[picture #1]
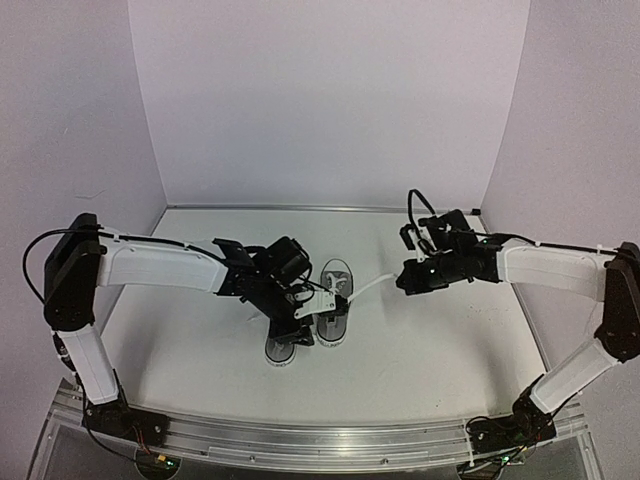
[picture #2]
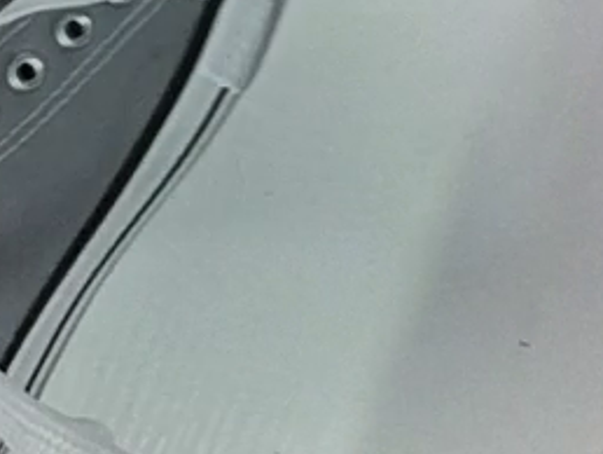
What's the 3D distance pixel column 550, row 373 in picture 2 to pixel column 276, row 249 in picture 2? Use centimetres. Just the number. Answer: 8.1
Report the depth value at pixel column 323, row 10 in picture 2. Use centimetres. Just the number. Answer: 22.8
